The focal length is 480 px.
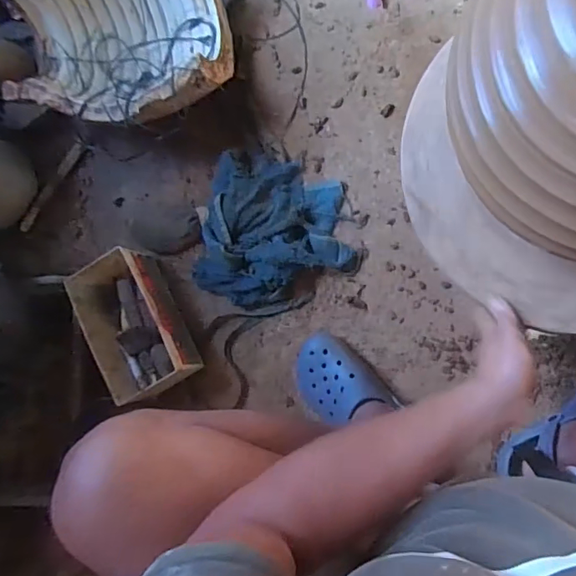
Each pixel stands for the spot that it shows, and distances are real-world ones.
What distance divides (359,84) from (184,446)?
69.1cm

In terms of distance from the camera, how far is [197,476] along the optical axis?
437 millimetres

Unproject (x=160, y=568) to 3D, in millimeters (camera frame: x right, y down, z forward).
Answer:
(-73, 170, 315)

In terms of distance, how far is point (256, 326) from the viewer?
2.870 ft

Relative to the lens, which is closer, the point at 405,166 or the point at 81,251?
the point at 405,166

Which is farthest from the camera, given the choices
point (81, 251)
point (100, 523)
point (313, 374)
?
point (81, 251)

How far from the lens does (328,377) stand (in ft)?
2.523

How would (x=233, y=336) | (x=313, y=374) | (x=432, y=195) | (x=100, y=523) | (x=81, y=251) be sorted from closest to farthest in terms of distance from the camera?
(x=100, y=523) < (x=432, y=195) < (x=313, y=374) < (x=233, y=336) < (x=81, y=251)

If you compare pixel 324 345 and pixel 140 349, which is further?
pixel 140 349

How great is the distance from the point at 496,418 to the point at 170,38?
35.27 inches

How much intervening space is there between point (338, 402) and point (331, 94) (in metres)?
0.542

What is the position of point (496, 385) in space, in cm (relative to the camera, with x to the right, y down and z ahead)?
(19.8, 9.2, 42.6)

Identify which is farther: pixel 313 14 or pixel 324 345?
pixel 313 14

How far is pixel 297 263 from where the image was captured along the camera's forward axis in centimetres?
81.1

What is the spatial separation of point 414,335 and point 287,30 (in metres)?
0.611

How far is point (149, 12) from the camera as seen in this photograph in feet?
3.125

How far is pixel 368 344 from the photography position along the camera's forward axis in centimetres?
81.5

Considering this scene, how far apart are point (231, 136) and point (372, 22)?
12.98 inches

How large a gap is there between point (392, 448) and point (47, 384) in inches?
26.78

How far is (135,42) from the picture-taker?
0.971 metres

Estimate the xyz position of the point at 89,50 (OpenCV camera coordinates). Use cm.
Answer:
(-34.2, -43.0, 96.2)

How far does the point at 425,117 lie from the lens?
0.532m

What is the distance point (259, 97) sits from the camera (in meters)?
0.918
